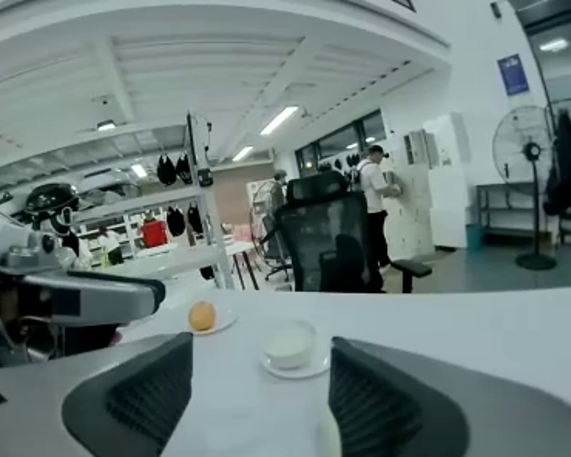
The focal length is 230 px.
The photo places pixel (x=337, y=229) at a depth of 1.24 metres.
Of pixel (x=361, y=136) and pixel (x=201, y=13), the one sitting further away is pixel (x=361, y=136).
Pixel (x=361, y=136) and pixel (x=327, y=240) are 4.01 metres apart.
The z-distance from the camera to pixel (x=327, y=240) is 1.23 metres.
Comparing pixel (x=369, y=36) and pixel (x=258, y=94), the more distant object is pixel (x=258, y=94).
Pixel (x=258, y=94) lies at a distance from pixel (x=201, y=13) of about 2.13 metres.
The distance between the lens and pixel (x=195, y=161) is 1.23 metres.
